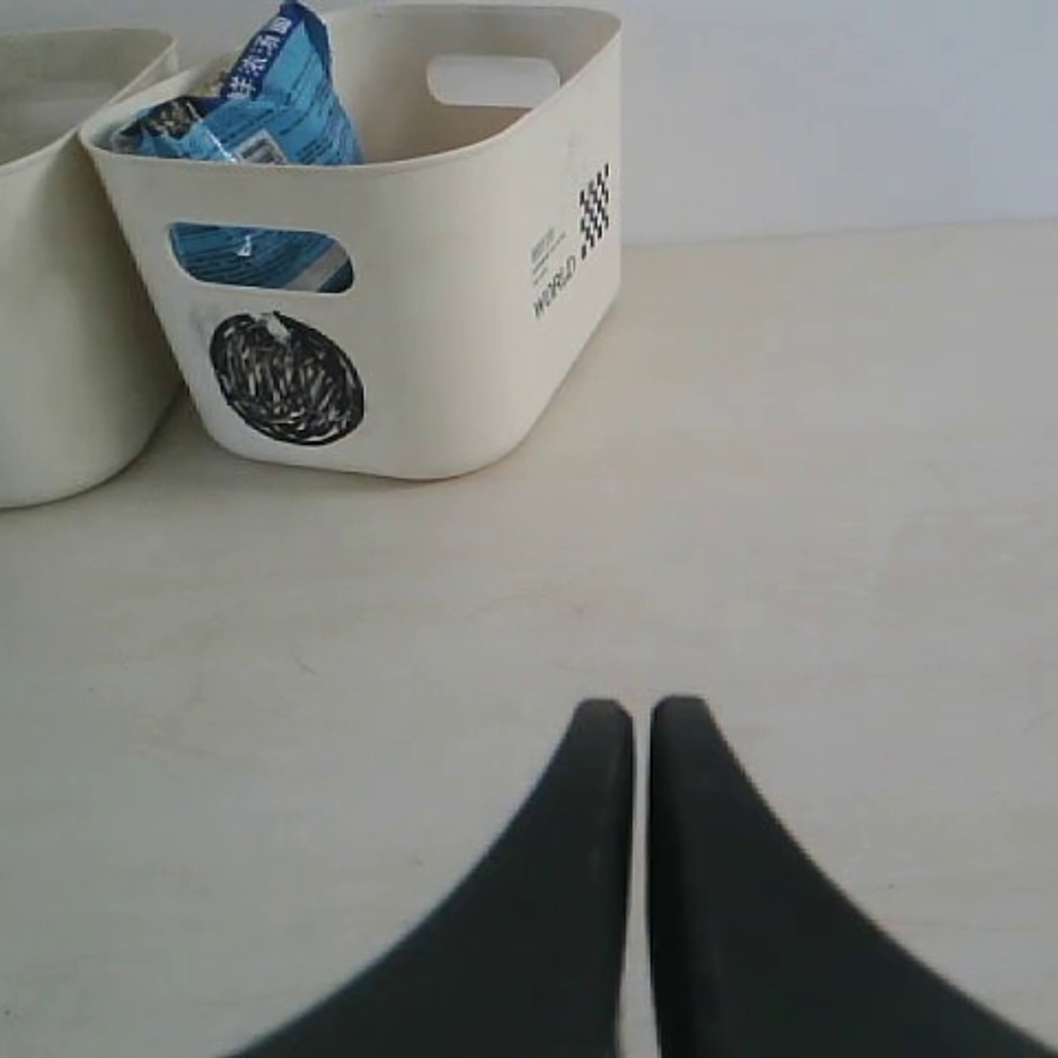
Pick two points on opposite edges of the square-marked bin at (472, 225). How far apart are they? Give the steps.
True size: about 23.6 cm
Edges: (132, 245), (619, 240)
Apparent size = sqrt((619 - 132)^2 + (245 - 240)^2) = 487 px
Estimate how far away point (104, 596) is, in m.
0.42
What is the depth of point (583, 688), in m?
0.37
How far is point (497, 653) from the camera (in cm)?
38.5
